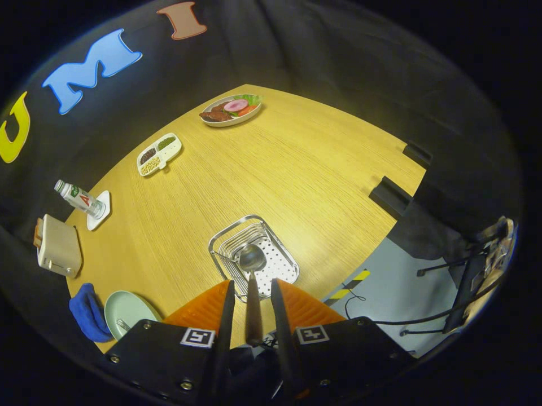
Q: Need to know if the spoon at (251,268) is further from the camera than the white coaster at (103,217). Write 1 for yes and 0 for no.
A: 0
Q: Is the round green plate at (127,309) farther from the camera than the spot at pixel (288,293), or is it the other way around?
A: round green plate at (127,309)
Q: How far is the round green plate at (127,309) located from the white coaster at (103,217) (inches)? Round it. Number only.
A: 13
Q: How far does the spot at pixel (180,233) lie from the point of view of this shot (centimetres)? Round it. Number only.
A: 33
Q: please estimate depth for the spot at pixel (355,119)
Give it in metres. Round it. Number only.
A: 0.44
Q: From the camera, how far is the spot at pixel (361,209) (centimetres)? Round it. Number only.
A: 30
